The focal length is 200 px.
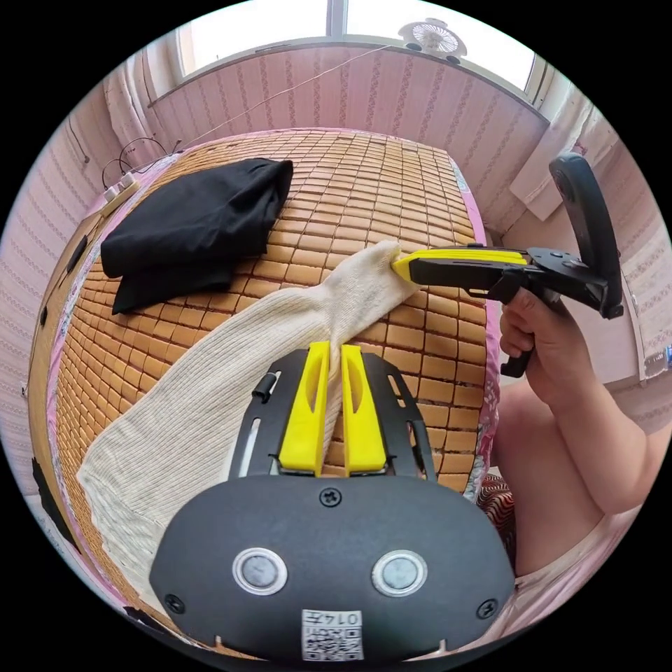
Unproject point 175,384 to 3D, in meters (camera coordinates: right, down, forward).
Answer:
(-0.143, 0.037, 0.133)

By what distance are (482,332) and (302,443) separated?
19.4 cm

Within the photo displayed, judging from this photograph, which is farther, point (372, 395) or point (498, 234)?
point (498, 234)

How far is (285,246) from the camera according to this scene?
19.2 cm

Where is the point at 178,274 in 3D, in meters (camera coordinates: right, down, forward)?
(-0.178, -0.075, 0.165)

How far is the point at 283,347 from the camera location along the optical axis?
5.86 inches

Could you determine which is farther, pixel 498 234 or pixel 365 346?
pixel 498 234

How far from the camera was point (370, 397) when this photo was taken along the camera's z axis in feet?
0.276

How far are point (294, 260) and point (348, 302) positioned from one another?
77mm

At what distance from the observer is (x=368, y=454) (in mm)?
63

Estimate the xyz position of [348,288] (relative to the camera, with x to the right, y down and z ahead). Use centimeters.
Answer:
(0.7, -4.7, 16.5)

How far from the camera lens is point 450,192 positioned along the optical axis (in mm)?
238

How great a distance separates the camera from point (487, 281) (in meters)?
0.104

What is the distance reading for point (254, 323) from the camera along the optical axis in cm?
15.1

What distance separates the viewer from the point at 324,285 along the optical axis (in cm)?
17.0

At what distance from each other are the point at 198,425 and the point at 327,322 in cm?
14.0

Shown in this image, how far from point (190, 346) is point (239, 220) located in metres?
0.136

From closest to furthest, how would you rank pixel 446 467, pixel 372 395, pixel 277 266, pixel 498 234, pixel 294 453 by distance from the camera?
pixel 294 453 → pixel 372 395 → pixel 446 467 → pixel 277 266 → pixel 498 234

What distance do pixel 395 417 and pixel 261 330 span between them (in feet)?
0.402

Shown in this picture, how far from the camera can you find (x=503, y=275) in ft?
0.301

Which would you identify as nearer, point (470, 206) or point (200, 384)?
point (200, 384)

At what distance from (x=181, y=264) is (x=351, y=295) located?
18.7 cm

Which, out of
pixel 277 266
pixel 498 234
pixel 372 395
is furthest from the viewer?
pixel 498 234
